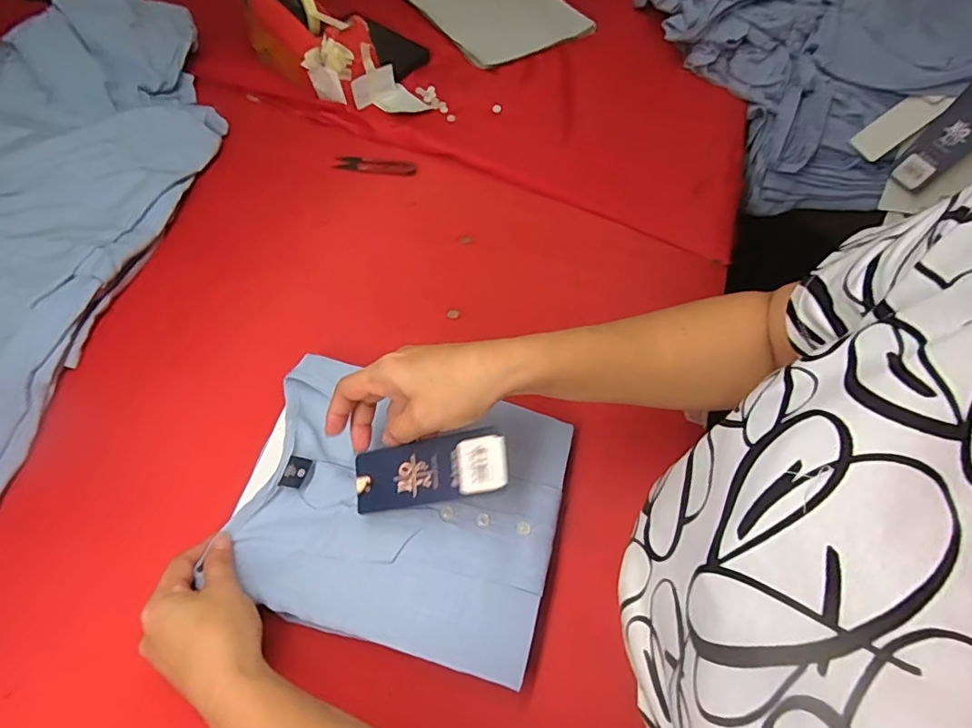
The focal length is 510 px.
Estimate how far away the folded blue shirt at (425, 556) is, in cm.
41.0
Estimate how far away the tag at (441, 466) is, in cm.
36.3
